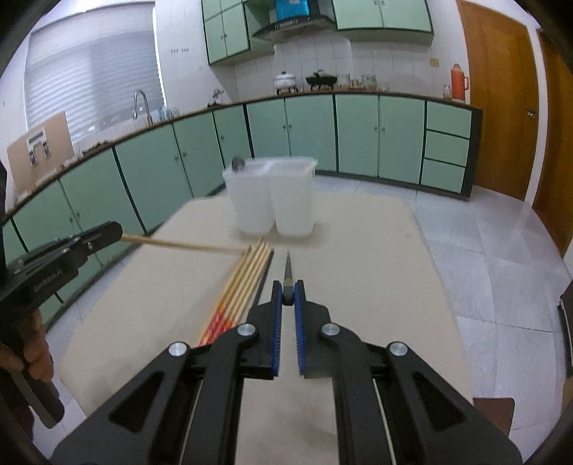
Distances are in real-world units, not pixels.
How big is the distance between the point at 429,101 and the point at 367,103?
49.2 centimetres

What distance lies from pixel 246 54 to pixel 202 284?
2.507 metres

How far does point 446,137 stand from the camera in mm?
1183

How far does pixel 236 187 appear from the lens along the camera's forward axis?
348mm

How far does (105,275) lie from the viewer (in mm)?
1097

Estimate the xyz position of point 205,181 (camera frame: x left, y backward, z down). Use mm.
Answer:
(705, -1733, -445)

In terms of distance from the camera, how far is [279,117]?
5.959ft

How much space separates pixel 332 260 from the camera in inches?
12.70

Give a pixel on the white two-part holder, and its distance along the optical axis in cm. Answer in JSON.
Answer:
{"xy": [272, 195], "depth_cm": 34.4}

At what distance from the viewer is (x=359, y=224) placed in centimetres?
39.1

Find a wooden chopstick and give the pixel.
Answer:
(186, 245)

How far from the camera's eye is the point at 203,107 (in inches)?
79.90

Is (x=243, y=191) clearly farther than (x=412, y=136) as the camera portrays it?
No

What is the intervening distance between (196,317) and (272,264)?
139 mm

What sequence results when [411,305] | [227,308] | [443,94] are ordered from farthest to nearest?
[443,94] > [227,308] > [411,305]

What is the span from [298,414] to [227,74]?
3.035 metres

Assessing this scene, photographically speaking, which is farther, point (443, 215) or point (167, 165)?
point (167, 165)

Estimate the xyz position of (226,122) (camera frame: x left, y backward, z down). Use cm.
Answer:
(56.7, -178.9, -102.7)

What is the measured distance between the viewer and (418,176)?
1.486 metres
